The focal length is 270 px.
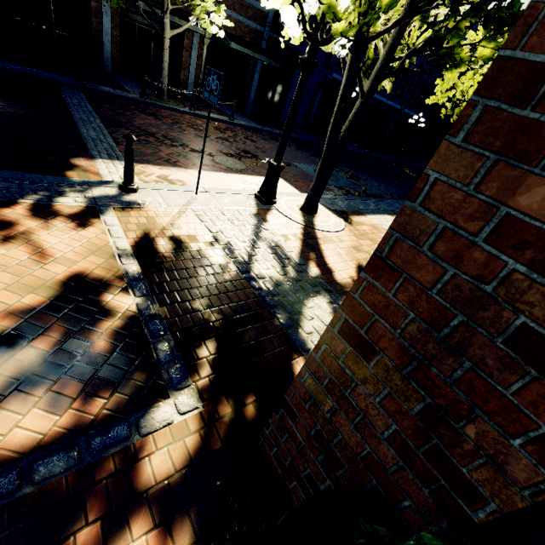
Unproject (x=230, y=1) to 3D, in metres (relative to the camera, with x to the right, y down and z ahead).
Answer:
(-2.15, -13.84, 13.91)

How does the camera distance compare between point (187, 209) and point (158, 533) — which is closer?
point (158, 533)

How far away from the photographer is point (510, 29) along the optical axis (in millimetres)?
3646

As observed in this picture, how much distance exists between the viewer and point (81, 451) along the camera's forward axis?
5.58 feet

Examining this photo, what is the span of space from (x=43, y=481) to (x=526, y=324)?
7.85 ft

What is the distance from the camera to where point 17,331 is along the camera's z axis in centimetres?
218

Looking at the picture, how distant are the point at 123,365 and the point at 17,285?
1319 mm

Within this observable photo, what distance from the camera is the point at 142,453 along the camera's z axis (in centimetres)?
181

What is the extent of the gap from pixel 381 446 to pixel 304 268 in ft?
10.6

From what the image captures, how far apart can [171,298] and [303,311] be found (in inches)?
62.5

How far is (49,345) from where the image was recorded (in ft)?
7.10

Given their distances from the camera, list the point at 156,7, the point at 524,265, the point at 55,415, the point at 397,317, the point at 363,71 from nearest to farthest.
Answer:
the point at 524,265, the point at 397,317, the point at 55,415, the point at 363,71, the point at 156,7

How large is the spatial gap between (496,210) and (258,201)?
17.8 ft

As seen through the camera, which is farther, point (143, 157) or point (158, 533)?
point (143, 157)

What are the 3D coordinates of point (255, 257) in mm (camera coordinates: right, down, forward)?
(-250, -225, 4109)

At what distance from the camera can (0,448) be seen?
162 centimetres

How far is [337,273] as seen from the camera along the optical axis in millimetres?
4543

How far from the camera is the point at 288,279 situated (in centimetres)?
391

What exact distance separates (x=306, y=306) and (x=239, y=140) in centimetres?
952

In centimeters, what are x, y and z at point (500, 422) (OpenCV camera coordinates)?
(69, 46, 83)

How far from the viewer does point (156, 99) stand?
450 inches

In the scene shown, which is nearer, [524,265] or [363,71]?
[524,265]

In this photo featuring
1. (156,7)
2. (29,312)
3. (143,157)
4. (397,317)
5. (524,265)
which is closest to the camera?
(524,265)
